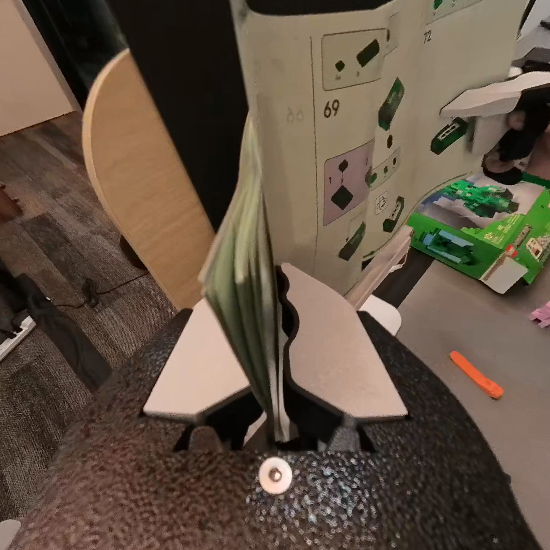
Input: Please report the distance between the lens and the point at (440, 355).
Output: about 40.5 cm
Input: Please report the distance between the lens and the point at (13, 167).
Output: about 215.1 cm
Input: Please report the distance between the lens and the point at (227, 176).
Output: about 14.2 cm
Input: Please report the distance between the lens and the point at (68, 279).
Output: about 140.0 cm
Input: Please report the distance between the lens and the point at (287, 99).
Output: about 11.9 cm
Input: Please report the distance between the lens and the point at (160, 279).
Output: about 13.5 cm
